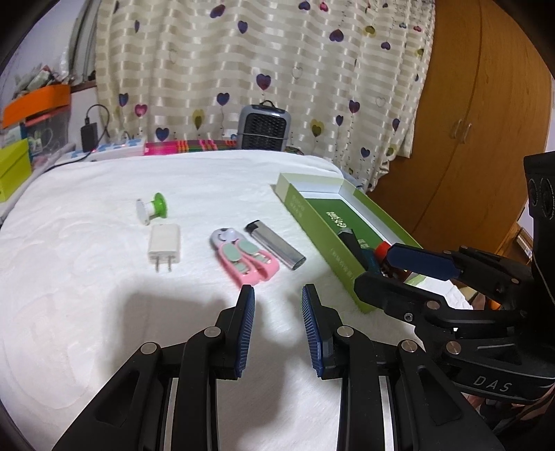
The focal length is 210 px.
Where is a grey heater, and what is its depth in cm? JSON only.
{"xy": [264, 126], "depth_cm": 43.7}
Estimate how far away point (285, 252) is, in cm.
23.2
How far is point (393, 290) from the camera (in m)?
0.10
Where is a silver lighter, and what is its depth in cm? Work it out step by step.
Pixel: (259, 230)
Endpoints: (249, 223), (300, 265)
Size in the image = sqrt((300 - 249)**2 + (265 - 223)**2) = 66 px
Physical size ~ 7.8 cm
Depth = focal length * physical size / size in the image = 210 * 7.8 / 66 = 24.8 cm
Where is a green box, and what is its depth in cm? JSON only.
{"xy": [324, 204], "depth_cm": 35.8}
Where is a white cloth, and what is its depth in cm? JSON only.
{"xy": [103, 312], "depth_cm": 13.0}
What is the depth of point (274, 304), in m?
0.19
